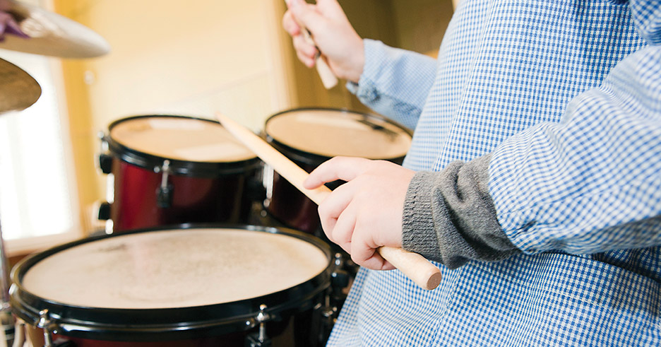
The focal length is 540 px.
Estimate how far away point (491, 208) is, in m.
0.443
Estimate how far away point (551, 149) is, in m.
0.425
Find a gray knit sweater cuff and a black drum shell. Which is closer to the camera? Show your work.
Gray knit sweater cuff: at (454, 215), depth ~ 45.4 cm
Black drum shell: at (165, 317), depth ~ 59.6 cm
Compare the depths: 45.4 < 59.6
Closer to the camera: gray knit sweater cuff
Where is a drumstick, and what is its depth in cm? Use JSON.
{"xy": [320, 193], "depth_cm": 55.7}
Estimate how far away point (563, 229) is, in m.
0.413
